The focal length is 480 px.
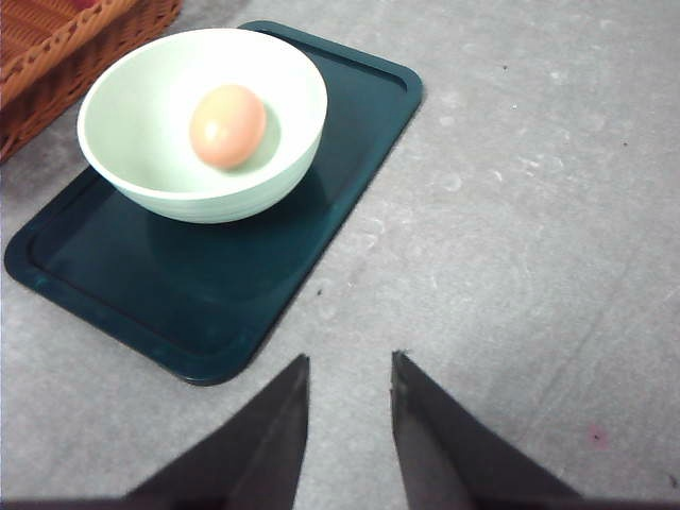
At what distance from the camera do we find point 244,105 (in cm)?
28.8

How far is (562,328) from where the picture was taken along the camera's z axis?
0.265 meters

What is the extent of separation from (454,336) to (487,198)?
9.9 centimetres

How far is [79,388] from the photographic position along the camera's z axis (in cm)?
24.7

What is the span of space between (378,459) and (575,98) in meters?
0.292

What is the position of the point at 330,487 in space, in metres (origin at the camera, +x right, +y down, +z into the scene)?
(-0.008, 0.108, 0.224)

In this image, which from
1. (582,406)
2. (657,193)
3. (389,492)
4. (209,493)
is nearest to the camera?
(209,493)

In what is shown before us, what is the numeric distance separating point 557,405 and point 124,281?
24.2cm

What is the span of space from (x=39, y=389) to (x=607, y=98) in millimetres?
410

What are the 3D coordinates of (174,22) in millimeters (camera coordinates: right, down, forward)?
(-145, -192, 401)

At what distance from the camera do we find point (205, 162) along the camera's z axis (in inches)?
11.68

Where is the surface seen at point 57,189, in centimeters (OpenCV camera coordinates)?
(-18.8, -4.1, 31.1)

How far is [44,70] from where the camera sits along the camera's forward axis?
0.285 meters

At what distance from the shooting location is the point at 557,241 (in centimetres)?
29.3

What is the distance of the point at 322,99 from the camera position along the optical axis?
26.4cm

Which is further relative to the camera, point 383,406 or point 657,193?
point 657,193

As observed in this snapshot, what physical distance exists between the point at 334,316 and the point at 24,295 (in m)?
0.175

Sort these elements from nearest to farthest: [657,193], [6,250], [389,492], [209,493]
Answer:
[209,493] < [389,492] < [6,250] < [657,193]

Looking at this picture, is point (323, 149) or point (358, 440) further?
point (323, 149)

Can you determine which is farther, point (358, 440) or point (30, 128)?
point (30, 128)

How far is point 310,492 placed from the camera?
0.732ft

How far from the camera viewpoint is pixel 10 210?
0.302m

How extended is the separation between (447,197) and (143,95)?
197 mm
